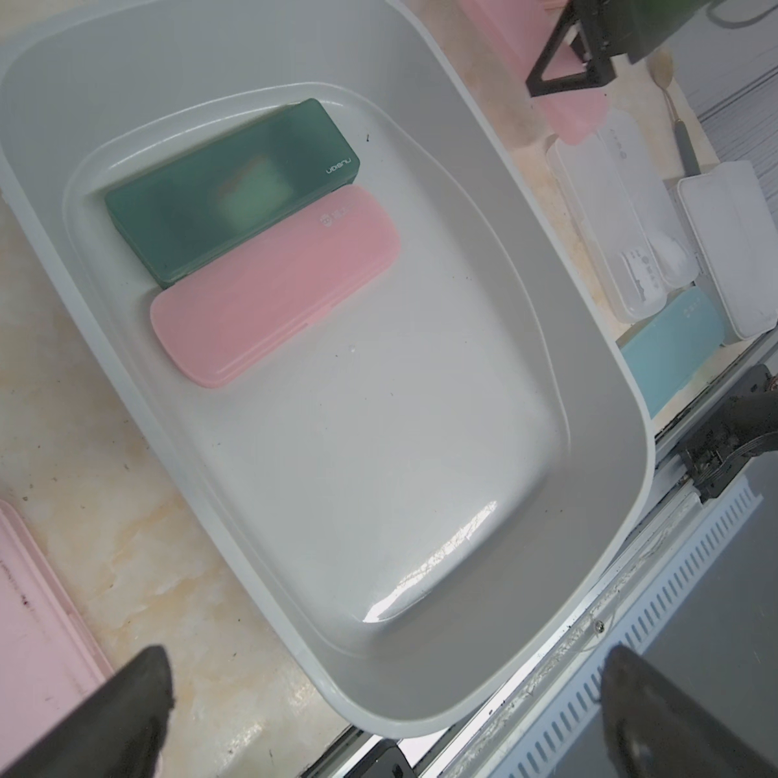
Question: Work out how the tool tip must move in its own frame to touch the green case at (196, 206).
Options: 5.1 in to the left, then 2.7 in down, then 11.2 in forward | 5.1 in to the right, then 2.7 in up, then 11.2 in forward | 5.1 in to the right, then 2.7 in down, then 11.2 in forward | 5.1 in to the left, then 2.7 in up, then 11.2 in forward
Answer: 5.1 in to the left, then 2.7 in up, then 11.2 in forward

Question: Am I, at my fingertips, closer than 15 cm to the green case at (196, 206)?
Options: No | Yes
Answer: No

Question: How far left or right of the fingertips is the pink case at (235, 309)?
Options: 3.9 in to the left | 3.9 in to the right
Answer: 3.9 in to the left

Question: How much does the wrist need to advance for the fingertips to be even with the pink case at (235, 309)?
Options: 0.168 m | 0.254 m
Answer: 0.254 m

